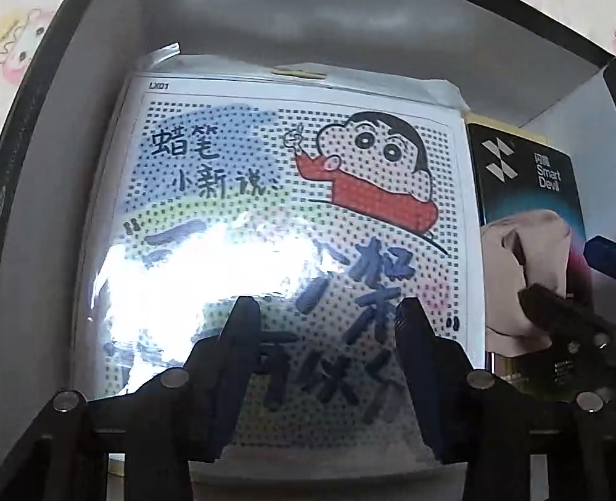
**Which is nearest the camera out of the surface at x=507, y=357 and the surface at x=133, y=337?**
surface at x=133, y=337

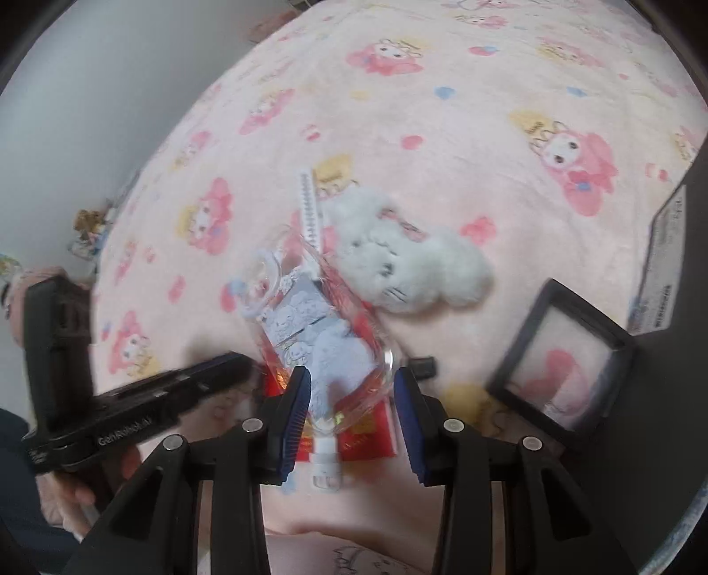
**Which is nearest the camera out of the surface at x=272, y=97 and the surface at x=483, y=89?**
surface at x=483, y=89

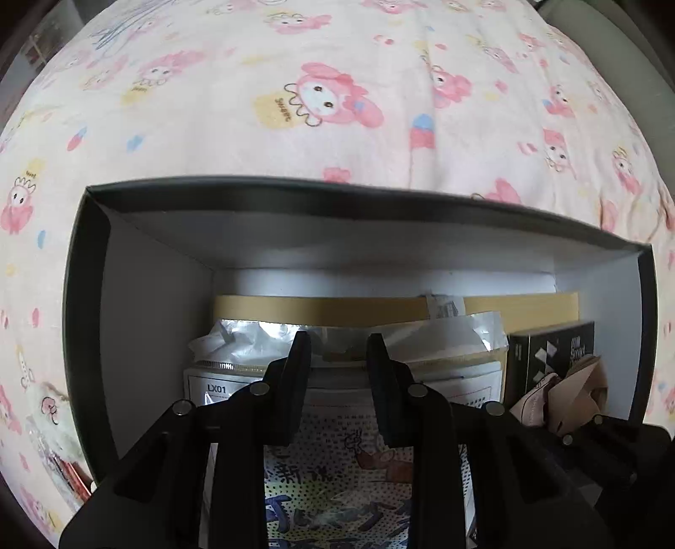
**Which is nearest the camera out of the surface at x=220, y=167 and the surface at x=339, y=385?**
surface at x=339, y=385

